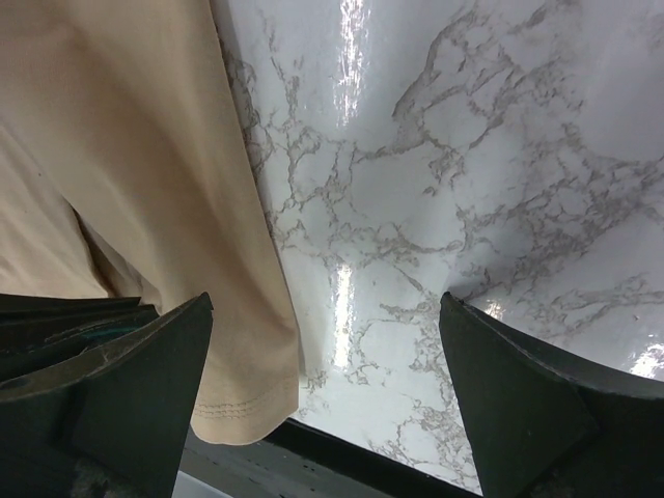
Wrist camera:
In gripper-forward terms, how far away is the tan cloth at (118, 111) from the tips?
5.9cm.
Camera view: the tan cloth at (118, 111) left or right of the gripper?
Left.
